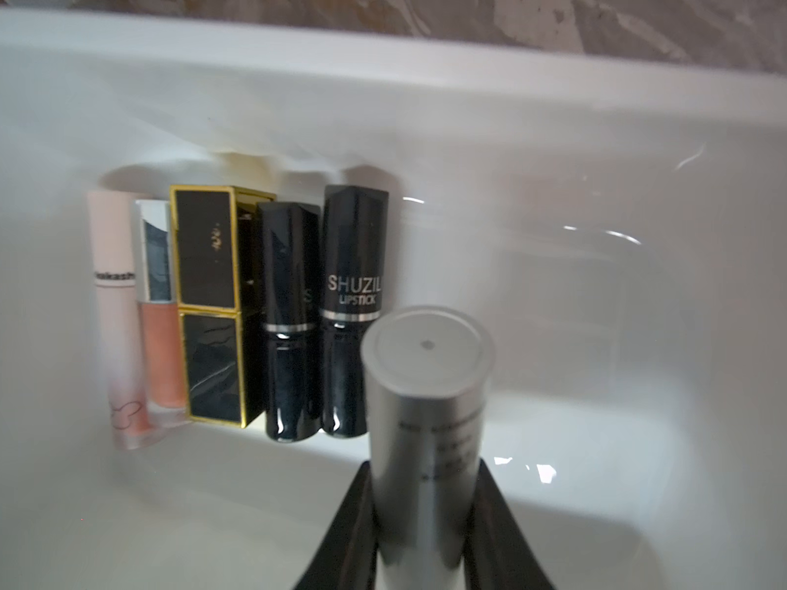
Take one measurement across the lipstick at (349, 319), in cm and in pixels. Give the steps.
Real size ~ 7.6 cm
Opposite edges: (342, 437), (357, 186)
Apparent size = sqrt((357 - 342)**2 + (437 - 186)**2) = 251 px
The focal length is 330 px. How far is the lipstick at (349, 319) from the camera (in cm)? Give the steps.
Distance = focal length * real size / apparent size = 330 * 7.6 / 251 = 10.0 cm
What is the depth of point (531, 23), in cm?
10.4
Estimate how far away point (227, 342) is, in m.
0.107
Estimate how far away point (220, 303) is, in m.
0.106
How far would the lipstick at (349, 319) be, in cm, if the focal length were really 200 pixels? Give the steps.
Distance = focal length * real size / apparent size = 200 * 7.6 / 251 = 6.1 cm
